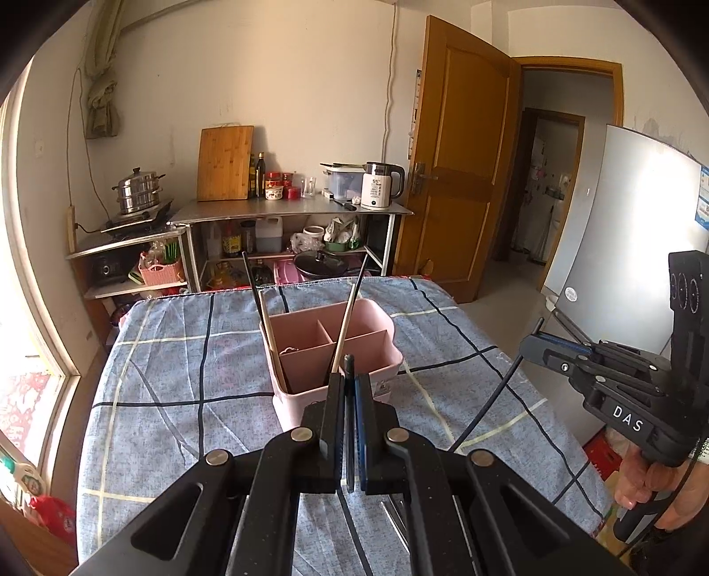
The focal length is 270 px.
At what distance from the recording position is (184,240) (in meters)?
1.05

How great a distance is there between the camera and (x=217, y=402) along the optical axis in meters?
0.34

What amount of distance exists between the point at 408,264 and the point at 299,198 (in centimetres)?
76.8

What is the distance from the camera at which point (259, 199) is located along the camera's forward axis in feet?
4.50

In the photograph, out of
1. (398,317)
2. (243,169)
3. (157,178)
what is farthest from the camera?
(243,169)

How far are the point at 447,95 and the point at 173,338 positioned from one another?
5.402 feet

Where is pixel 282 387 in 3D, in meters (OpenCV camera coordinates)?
(-0.072, 0.080, 0.273)

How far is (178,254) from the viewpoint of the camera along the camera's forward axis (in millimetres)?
1104

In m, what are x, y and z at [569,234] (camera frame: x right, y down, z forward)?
(2.172, -0.761, 1.990)

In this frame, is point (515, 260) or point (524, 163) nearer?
point (524, 163)

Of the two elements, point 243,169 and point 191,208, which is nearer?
point 191,208

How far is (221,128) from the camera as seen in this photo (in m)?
1.14

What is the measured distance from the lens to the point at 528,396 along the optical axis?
0.39m

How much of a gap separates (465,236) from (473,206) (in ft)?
0.71

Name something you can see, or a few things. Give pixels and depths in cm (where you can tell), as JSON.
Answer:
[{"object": "fridge", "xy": [629, 231]}, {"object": "wooden door", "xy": [461, 177], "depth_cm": 141.0}, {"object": "blue plaid tablecloth", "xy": [177, 377], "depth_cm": 36.7}, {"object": "metal shelf", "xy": [288, 208], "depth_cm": 122.4}, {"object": "pink divided basket", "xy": [377, 313], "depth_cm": 34.7}, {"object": "black chopstick", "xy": [349, 361]}]

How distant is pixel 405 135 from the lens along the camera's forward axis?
1511 mm

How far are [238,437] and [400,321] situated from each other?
38.0 cm

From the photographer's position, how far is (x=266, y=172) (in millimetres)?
1398
